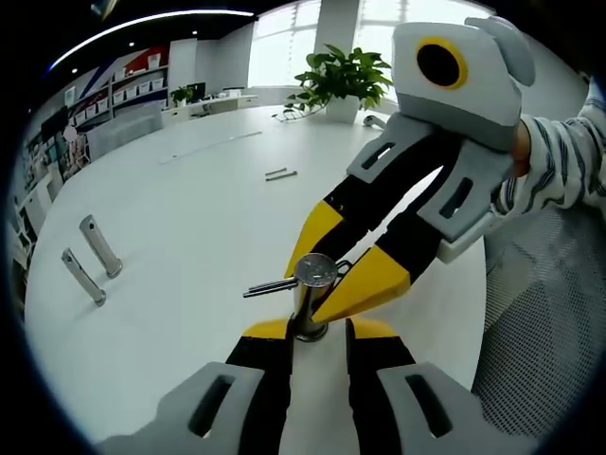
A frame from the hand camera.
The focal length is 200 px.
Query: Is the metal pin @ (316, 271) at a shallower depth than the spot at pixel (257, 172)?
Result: Yes
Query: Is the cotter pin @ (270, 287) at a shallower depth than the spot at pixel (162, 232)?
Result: Yes
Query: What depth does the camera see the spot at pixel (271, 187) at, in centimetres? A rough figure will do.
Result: ~27 centimetres
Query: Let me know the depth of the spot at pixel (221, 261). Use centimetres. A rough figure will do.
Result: ~16 centimetres
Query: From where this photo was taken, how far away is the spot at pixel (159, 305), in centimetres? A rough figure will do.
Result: ~12 centimetres
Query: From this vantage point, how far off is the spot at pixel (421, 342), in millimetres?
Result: ~121 millimetres
